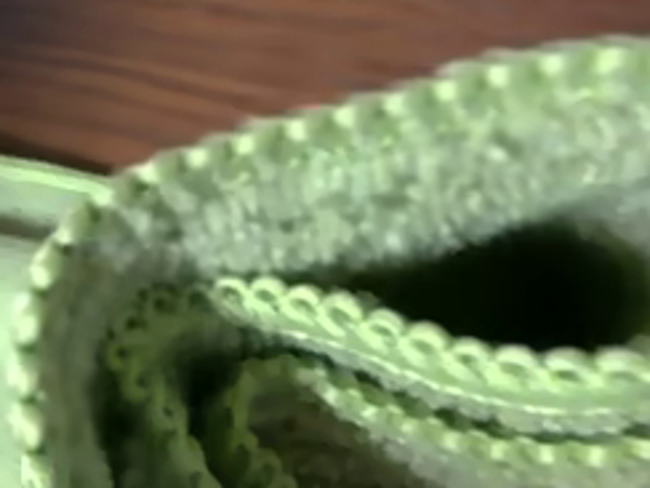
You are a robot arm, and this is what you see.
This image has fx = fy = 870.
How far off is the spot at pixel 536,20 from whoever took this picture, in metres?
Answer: About 0.186 m.
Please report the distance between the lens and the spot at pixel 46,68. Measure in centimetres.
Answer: About 21.1 cm.
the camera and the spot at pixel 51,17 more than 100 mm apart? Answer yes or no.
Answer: Yes.
